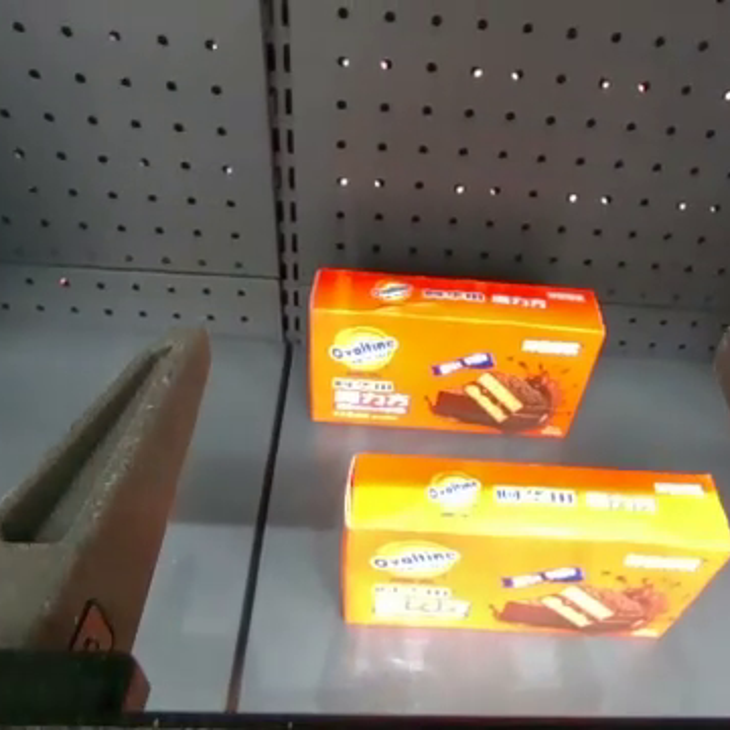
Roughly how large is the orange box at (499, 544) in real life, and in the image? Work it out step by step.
Physical size ≈ 17.3 cm
Edges: (345, 538), (728, 555)
Apparent size = √((728 - 345)² + (555 - 538)²) = 383 px
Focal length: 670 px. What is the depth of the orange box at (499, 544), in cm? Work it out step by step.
Depth = focal length · physical size / apparent size = 670 · 17.3 / 383 = 30.3 cm
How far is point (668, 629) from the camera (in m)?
0.379
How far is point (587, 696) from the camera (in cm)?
34.9
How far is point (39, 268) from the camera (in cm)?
46.2
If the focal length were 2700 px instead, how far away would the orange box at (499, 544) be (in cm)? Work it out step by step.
Depth = focal length · physical size / apparent size = 2700 · 17.3 / 383 = 122.0 cm
